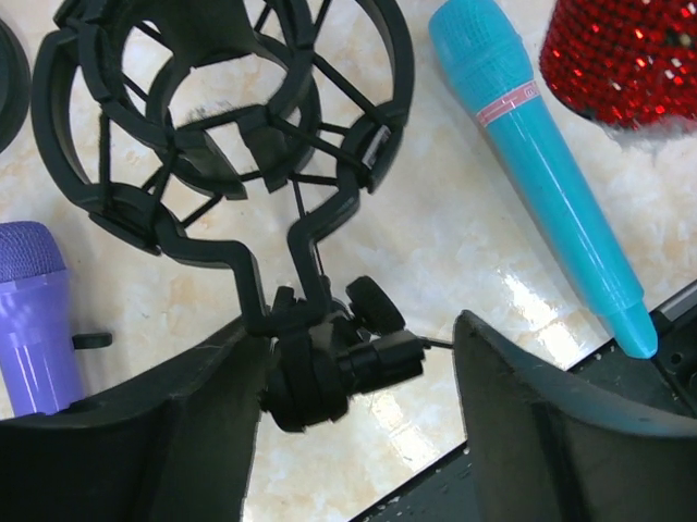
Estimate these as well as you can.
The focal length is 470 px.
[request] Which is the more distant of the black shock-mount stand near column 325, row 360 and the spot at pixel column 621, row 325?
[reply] the spot at pixel column 621, row 325
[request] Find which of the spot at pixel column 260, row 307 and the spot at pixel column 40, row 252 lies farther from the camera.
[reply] the spot at pixel column 40, row 252
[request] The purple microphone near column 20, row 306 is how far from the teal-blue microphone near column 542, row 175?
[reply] around 0.286 meters
